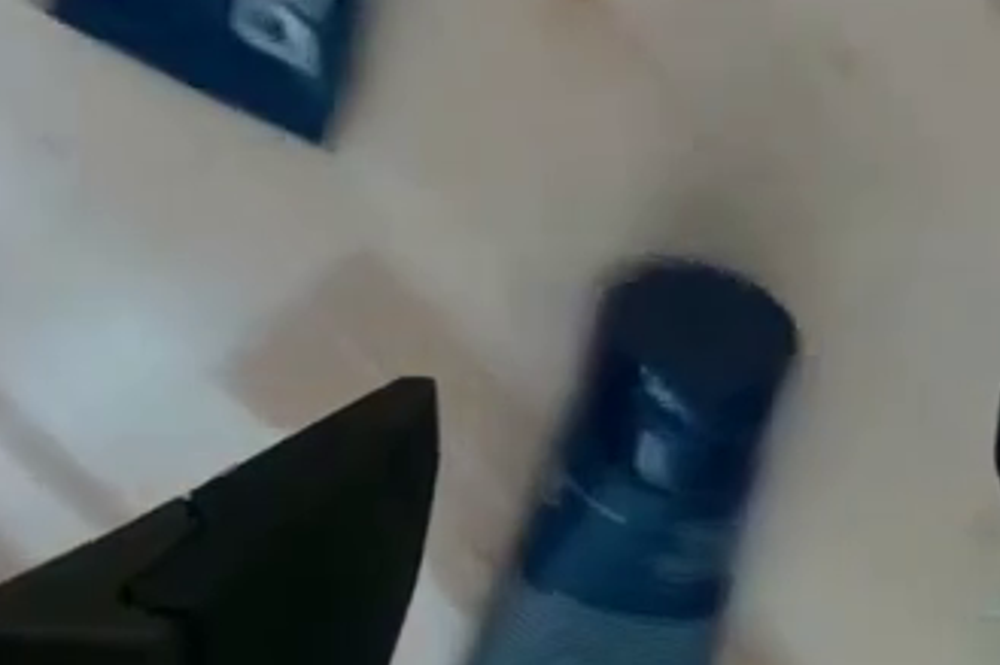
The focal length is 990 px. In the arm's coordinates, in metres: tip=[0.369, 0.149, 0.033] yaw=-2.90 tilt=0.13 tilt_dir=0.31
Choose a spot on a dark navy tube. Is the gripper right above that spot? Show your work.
Dark navy tube: pixel (642, 496)
Where the gripper would land: (729, 321)
Gap right in the picture ≈ -0.011 m
Gap up in the picture ≈ -0.023 m
Picture right, in the arm's axes = (cos(yaw), sin(yaw)) = (cos(-2.90), sin(-2.90)) = (-0.971, -0.239)
Picture up, in the arm's axes = (-sin(yaw), cos(yaw)) = (0.239, -0.971)
Move = gap right * picture right + gap up * picture up = -0.011 * (-0.971, -0.239) + (-0.023) * (0.239, -0.971) = (0.005, 0.025) m
Goal = tip + move = (0.369, 0.149) + (0.005, 0.025) = (0.374, 0.174) m
Distance to move = sqrt(0.005^2 + 0.025^2) = 0.025 m
Lined up (within 0.02 m)? 0.025 >= 0.02, so no
